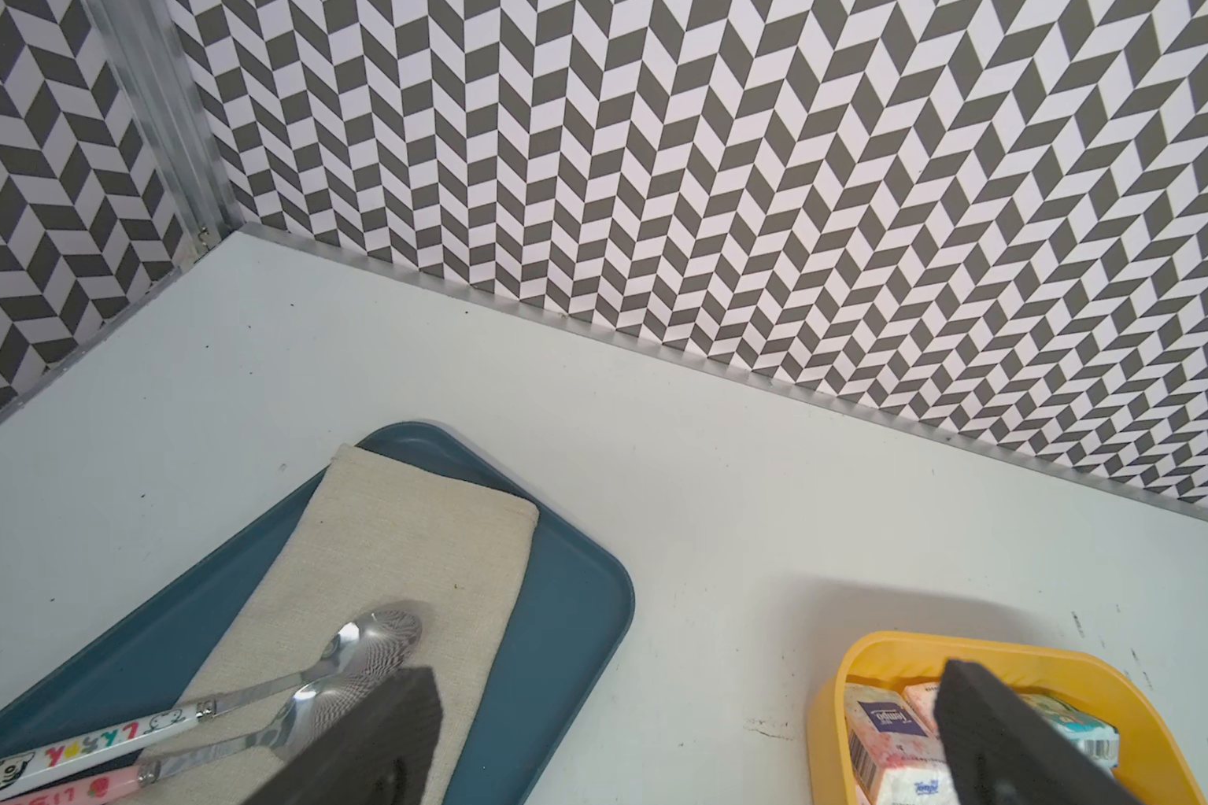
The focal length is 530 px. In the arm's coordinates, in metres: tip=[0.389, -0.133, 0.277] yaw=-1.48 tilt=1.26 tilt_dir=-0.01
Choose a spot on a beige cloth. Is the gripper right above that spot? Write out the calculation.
Beige cloth: pixel (404, 533)
Spot straight below the gripper: below the picture
Error right in the picture ~ -0.094 m
Error up in the picture ~ 0.138 m
Picture right, in the arm's axes = (cos(yaw), sin(yaw)) = (cos(-1.48), sin(-1.48)) = (0.091, -0.996)
Picture up, in the arm's axes = (-sin(yaw), cos(yaw)) = (0.996, 0.091)
Move = error right * picture right + error up * picture up = -0.094 * (0.091, -0.996) + 0.138 * (0.996, 0.091) = (0.129, 0.106) m
New position = tip + move = (0.389, -0.133) + (0.129, 0.106) = (0.518, -0.027) m
Distance to move = sqrt(0.129**2 + 0.106**2) = 0.167 m
Lined up (within 0.02 m)? 0.167 >= 0.02, so no
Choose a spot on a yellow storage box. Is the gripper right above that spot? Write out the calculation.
Yellow storage box: pixel (892, 661)
Spot straight below the gripper: below the picture
Error right in the picture ~ 0.234 m
Error up in the picture ~ 0.083 m
Picture right, in the arm's axes = (cos(yaw), sin(yaw)) = (cos(-1.48), sin(-1.48)) = (0.091, -0.996)
Picture up, in the arm's axes = (-sin(yaw), cos(yaw)) = (0.996, 0.091)
Move = error right * picture right + error up * picture up = 0.234 * (0.091, -0.996) + 0.083 * (0.996, 0.091) = (0.104, -0.226) m
New position = tip + move = (0.389, -0.133) + (0.104, -0.226) = (0.493, -0.359) m
Distance to move = sqrt(0.104**2 + (-0.226)**2) = 0.249 m
Lined up (within 0.02 m)? 0.249 >= 0.02, so no
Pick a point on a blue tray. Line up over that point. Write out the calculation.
Blue tray: pixel (131, 673)
Spot straight below the gripper: below the picture
Error right in the picture ~ -0.210 m
Error up in the picture ~ 0.056 m
Picture right, in the arm's axes = (cos(yaw), sin(yaw)) = (cos(-1.48), sin(-1.48)) = (0.091, -0.996)
Picture up, in the arm's axes = (-sin(yaw), cos(yaw)) = (0.996, 0.091)
Move = error right * picture right + error up * picture up = -0.210 * (0.091, -0.996) + 0.056 * (0.996, 0.091) = (0.037, 0.214) m
New position = tip + move = (0.389, -0.133) + (0.037, 0.214) = (0.426, 0.081) m
Distance to move = sqrt(0.037**2 + 0.214**2) = 0.217 m
Lined up before moving (within 0.02 m)? 0.217 >= 0.02, so no
